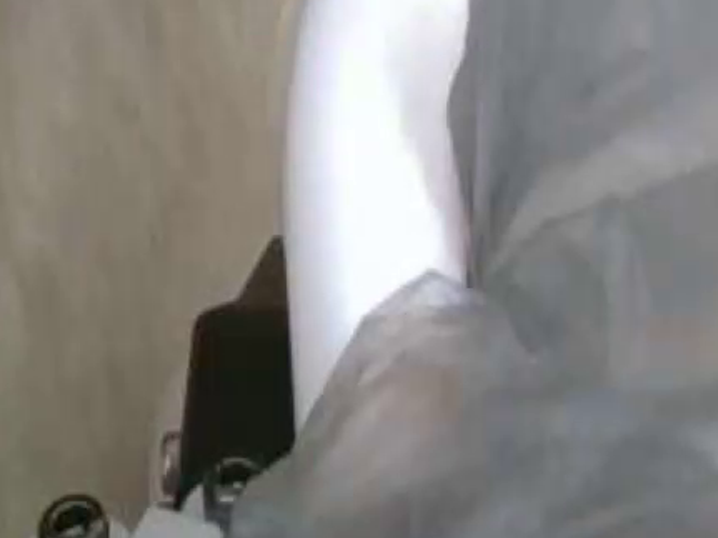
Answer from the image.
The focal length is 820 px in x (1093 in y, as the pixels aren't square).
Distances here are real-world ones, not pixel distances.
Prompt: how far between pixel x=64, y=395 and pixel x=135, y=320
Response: 1.7 in.

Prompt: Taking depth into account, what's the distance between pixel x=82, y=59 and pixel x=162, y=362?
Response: 4.9 in.

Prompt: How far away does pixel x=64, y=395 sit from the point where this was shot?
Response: 13.7 in.

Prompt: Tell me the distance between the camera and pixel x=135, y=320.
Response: 14.6 in.

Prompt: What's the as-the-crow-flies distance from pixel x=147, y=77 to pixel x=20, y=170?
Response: 3.1 in.

